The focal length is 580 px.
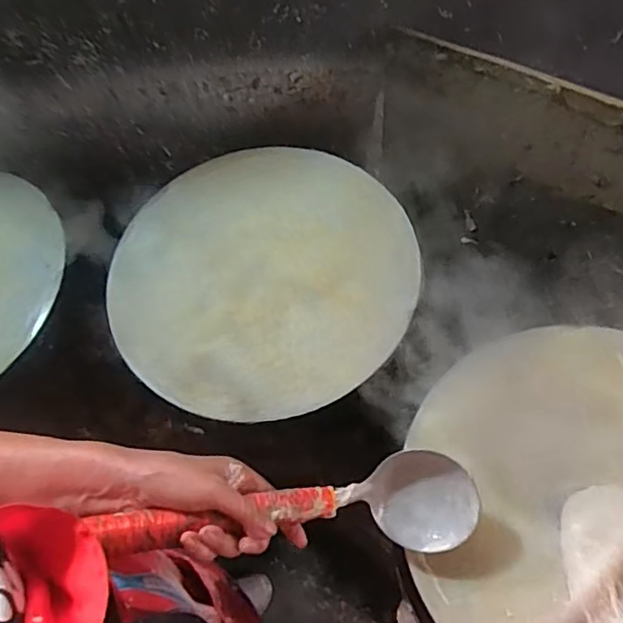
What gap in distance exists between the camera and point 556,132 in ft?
2.472

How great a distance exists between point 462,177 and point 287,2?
37.0 centimetres

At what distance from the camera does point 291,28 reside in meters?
0.764

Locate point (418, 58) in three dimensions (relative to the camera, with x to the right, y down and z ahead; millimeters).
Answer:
(143, -335, 767)

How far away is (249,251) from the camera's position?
719 mm

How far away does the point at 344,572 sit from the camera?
4.416 feet

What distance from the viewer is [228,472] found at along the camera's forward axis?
17.68 inches

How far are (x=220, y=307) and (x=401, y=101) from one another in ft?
1.399

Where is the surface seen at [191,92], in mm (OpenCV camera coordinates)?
(-178, -323, 855)

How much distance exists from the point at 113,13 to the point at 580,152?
0.627 metres

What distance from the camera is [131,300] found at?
26.63 inches

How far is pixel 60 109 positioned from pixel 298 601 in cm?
113.4

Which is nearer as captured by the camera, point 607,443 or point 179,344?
point 607,443

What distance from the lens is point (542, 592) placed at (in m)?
0.518

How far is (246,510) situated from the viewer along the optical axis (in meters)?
0.428

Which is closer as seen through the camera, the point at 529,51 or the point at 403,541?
the point at 403,541

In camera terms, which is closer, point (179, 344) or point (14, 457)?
point (14, 457)

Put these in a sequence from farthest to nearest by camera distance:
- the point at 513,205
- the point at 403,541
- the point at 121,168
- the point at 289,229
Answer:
the point at 121,168 > the point at 513,205 > the point at 289,229 > the point at 403,541

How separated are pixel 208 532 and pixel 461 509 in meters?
0.229

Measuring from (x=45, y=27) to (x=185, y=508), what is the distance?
2.139 feet

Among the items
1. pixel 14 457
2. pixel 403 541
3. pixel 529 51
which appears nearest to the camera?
pixel 14 457

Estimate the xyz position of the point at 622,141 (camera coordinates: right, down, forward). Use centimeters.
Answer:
(38.2, -20.9, 71.0)

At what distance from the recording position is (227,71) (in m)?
0.820
